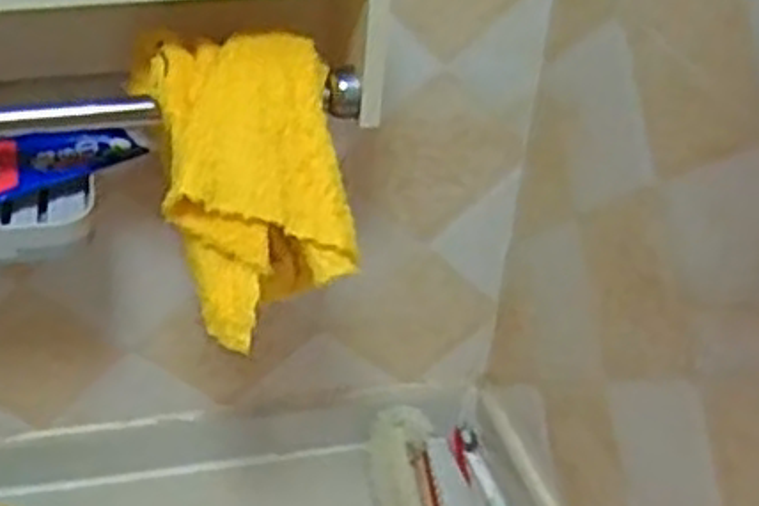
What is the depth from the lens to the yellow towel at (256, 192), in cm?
57.2
